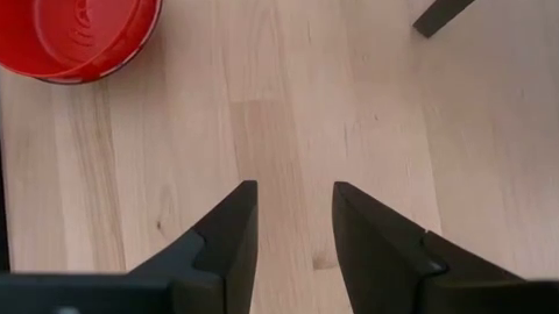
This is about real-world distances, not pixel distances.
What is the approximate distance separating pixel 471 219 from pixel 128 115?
0.886 ft

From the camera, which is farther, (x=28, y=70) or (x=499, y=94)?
(x=499, y=94)

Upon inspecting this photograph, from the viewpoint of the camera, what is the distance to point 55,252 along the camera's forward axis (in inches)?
11.39

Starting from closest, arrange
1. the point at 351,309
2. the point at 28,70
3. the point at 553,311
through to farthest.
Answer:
1. the point at 553,311
2. the point at 28,70
3. the point at 351,309

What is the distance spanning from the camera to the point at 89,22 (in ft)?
0.86

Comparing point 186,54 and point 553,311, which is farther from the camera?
point 186,54

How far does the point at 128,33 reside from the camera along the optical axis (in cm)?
22.4

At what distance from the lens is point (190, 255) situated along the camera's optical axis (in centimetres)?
6.5

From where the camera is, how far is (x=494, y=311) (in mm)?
45

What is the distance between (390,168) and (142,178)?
189 millimetres

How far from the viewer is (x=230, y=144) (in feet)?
0.95

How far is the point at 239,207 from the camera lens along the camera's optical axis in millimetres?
87

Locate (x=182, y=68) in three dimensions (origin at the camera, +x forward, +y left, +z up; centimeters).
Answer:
(29.3, 7.7, 7.0)

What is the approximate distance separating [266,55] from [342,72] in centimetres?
6.0

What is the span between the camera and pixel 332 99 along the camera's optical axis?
0.29m

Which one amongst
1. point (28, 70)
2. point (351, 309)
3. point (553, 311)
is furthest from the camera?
point (351, 309)

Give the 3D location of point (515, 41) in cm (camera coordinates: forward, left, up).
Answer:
(29.2, -17.7, 8.7)

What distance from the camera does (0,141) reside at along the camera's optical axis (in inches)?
11.58

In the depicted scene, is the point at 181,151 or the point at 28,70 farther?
the point at 181,151

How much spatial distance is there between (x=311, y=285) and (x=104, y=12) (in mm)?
249

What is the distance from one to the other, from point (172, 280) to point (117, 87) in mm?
290

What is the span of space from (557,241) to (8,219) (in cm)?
41.7

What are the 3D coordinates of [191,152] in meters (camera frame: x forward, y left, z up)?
(0.291, 0.068, 0.003)
